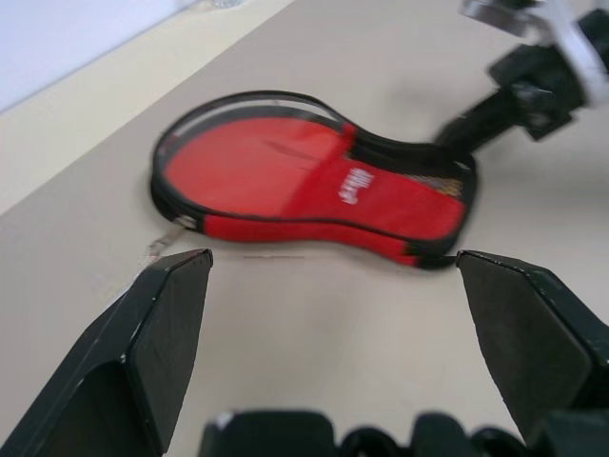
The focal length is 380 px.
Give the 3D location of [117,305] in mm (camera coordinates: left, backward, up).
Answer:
(34, -68, -14)

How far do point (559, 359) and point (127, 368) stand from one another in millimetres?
72

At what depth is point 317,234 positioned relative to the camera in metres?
0.263

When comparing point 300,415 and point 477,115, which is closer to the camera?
point 300,415

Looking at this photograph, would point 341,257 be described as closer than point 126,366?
No

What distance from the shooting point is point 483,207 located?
0.873ft

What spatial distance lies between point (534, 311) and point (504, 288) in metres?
0.011

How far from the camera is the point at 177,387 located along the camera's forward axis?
74 mm

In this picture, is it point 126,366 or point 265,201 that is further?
point 265,201

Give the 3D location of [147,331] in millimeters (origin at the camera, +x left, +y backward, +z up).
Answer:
(26, -63, -17)

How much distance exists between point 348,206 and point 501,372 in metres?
0.195

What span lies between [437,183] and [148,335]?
256mm

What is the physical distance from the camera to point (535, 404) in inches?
2.75

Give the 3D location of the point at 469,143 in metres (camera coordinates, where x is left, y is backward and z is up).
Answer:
(-0.127, -0.287, 0.067)

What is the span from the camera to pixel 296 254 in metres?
0.261

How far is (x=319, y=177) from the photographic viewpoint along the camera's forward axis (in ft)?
0.956

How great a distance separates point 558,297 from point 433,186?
219mm

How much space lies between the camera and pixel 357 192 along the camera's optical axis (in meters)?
0.279

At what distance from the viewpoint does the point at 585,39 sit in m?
0.219

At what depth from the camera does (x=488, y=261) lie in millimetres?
89

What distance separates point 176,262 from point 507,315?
2.87 inches
